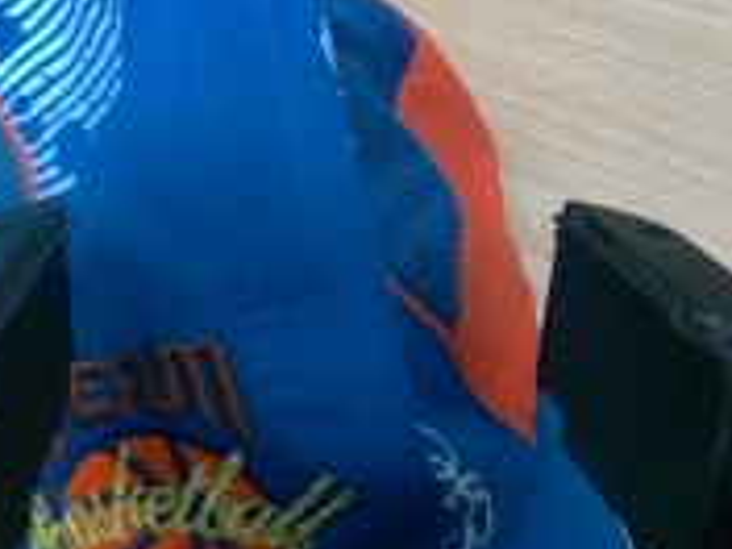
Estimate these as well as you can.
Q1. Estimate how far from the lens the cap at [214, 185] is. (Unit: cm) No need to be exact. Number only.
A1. 11

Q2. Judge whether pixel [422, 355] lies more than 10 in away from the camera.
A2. No

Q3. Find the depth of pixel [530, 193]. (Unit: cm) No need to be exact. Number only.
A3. 22

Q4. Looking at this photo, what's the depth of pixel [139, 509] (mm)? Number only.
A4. 115

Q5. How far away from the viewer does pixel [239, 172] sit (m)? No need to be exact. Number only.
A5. 0.11

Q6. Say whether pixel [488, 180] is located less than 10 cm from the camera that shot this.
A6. No

